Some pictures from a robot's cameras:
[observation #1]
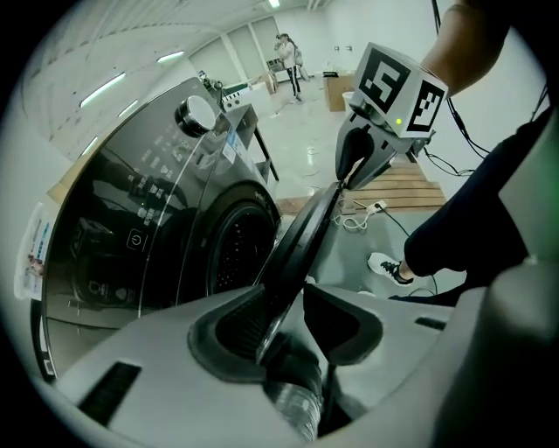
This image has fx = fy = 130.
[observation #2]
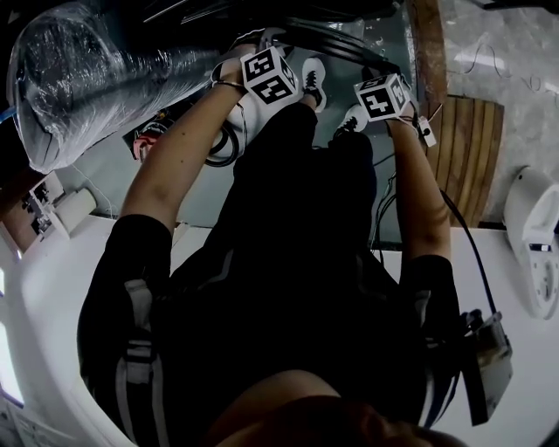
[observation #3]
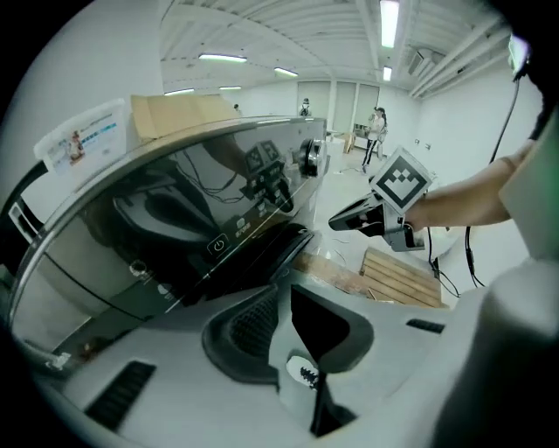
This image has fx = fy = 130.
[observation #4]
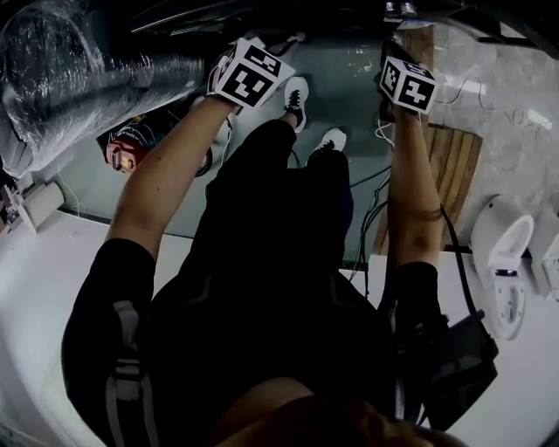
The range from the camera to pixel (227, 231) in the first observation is 23.7 cm.
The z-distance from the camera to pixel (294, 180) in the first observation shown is 141.8 cm.
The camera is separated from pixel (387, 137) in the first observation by 12.0 cm.
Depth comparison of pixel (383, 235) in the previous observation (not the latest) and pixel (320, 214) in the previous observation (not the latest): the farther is pixel (320, 214) in the previous observation (not the latest).
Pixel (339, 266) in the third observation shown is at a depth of 90.2 cm.
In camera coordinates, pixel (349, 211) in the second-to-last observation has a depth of 22.8 cm.
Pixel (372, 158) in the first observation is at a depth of 15.0 cm.
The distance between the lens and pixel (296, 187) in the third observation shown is 18.7 cm.
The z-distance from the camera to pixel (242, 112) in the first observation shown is 68.6 cm.
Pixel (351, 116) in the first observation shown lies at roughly 15.4 cm from the camera.
